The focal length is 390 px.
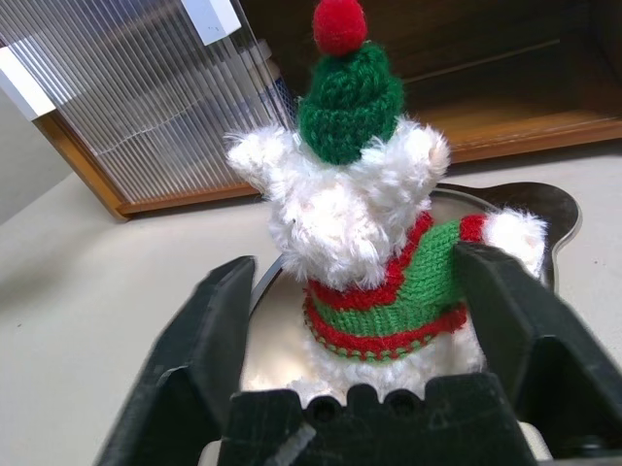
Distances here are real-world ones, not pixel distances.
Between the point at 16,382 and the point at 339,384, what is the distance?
288mm

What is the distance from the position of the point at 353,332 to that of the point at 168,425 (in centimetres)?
8.4

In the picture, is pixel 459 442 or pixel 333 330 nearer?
pixel 459 442

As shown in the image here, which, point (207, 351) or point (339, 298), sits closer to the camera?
point (207, 351)

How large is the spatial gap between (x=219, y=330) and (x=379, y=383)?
0.07m

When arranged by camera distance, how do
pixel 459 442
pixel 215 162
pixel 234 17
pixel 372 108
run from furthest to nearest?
1. pixel 215 162
2. pixel 234 17
3. pixel 372 108
4. pixel 459 442

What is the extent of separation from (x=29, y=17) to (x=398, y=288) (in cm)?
37.3

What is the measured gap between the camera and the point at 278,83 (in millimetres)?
292

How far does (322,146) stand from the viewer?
0.11 metres

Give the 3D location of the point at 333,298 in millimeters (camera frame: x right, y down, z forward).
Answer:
(9, 23, 136)

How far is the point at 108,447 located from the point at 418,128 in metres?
0.10

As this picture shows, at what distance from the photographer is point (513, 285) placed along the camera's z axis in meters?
0.08

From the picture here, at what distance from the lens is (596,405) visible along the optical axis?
5.9cm

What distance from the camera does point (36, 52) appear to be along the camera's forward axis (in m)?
0.33

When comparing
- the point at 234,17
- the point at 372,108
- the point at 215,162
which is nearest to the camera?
the point at 372,108

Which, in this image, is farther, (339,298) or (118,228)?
(118,228)

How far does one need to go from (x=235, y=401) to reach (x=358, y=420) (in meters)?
0.02

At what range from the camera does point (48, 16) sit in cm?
30.4

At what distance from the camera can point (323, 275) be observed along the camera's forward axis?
0.12 meters

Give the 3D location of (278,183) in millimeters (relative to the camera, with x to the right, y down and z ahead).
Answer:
(-9, -16, 119)

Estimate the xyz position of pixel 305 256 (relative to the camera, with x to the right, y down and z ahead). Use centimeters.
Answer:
(-0.1, 0.7, 11.5)

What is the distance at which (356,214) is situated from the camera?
4.50 inches

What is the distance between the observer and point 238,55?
269 millimetres
